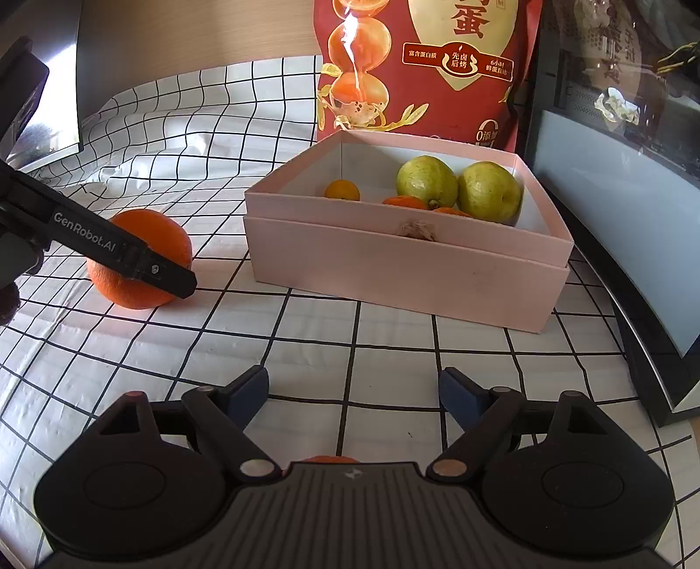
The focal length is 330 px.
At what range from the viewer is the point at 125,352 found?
171 millimetres

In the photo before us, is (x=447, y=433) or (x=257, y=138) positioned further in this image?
(x=257, y=138)

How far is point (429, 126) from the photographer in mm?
311

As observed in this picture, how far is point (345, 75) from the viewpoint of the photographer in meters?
0.320

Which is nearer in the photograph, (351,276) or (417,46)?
(351,276)

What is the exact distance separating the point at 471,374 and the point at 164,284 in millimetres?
179

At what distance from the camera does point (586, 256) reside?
0.219 m

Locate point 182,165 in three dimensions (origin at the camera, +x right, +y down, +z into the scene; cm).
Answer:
(-24.6, -18.7, 39.6)

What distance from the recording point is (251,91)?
0.409 m

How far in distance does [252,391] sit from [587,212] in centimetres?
28.5

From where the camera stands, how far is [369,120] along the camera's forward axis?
331 mm

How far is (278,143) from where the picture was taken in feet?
1.349

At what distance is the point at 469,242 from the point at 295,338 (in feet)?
0.366

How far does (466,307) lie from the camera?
18.9 centimetres

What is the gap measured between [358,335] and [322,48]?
36.3 cm

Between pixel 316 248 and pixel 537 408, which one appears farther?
pixel 316 248

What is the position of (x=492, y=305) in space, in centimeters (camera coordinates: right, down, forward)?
(8.4, 0.6, 18.3)

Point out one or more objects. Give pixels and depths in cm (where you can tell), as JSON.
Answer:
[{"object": "small orange fruit", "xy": [326, 458]}, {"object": "bench", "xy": [394, 372], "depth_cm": 16.7}]
